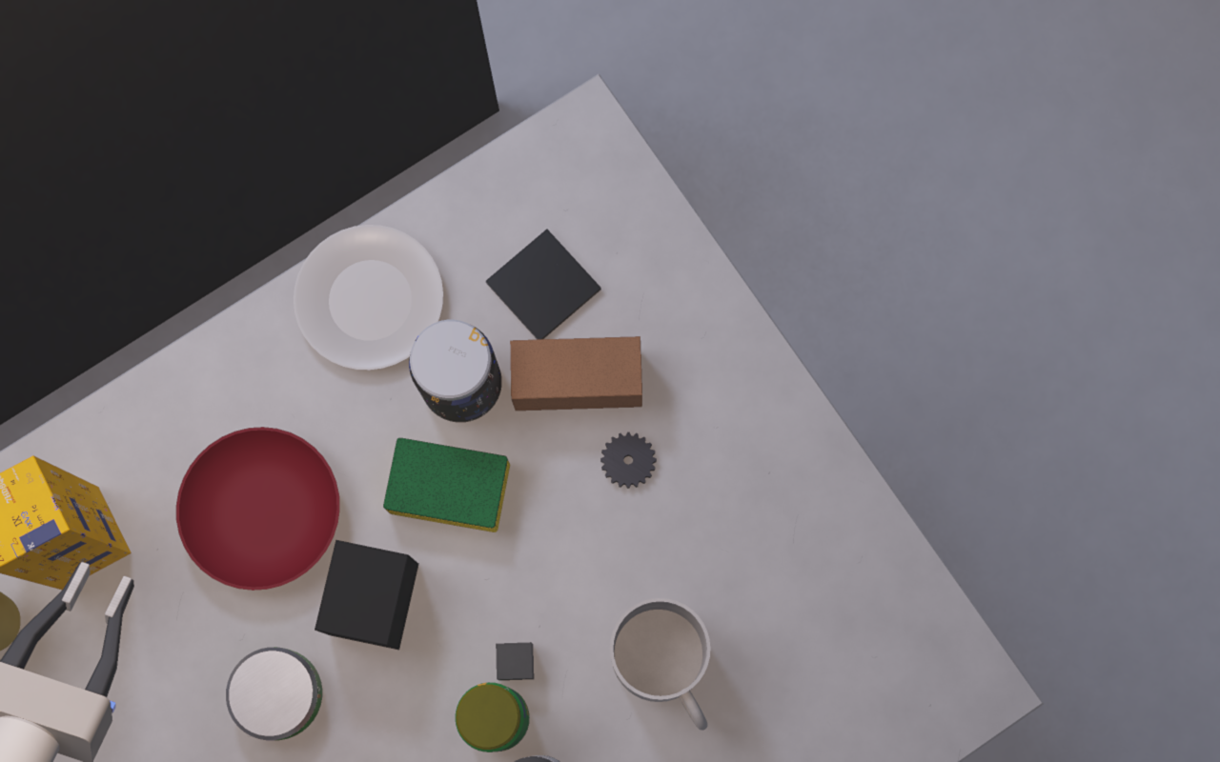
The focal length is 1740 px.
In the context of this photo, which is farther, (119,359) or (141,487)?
(119,359)

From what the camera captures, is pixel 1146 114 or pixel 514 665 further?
pixel 1146 114

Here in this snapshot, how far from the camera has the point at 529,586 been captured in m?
1.657

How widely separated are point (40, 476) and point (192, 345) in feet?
0.849

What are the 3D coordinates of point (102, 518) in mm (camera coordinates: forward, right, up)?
(1624, -472, -128)

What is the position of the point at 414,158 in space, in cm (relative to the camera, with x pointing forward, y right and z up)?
(257.2, -28.9, 32.8)

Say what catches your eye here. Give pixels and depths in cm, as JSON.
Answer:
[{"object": "tile", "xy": [543, 285], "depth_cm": 170.7}, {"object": "gear", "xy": [625, 470], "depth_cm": 166.9}]

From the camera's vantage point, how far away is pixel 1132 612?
244.9 cm

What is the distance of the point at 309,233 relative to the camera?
2.574 metres

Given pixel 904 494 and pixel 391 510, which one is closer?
pixel 391 510

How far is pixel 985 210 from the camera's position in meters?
2.570

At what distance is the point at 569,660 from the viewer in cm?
164.2

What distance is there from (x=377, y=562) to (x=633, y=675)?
0.865ft

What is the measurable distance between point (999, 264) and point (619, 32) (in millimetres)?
665

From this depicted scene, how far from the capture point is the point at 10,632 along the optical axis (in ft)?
5.316

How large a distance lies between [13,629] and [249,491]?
0.249 metres

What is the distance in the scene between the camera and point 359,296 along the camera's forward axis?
5.617 feet

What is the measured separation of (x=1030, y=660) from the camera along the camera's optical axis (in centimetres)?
243.7
